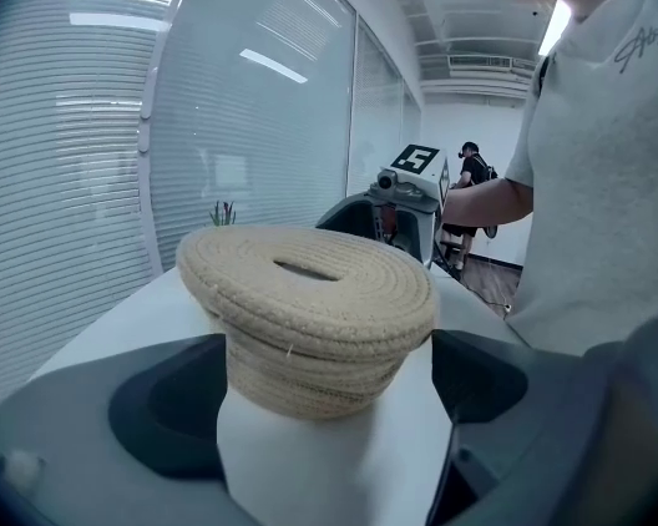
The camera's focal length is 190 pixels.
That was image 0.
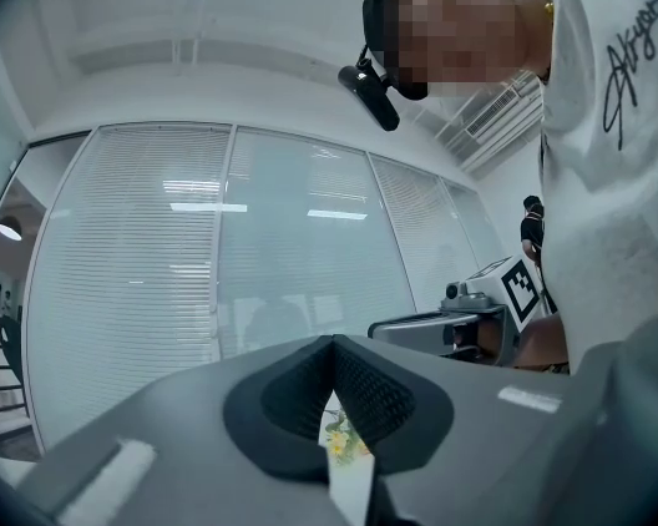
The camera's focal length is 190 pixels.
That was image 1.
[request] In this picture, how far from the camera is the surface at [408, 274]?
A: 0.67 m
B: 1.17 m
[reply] B
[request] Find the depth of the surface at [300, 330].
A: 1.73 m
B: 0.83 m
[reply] B
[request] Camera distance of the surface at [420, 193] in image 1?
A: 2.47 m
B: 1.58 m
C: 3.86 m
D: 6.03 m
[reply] B
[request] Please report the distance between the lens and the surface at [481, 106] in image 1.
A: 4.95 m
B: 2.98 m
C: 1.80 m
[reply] C
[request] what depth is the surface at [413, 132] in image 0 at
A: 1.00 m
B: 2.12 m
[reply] B
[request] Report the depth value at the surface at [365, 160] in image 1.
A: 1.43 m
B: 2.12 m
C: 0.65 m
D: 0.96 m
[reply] A
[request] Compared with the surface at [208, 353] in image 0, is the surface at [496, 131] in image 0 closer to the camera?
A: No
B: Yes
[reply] A
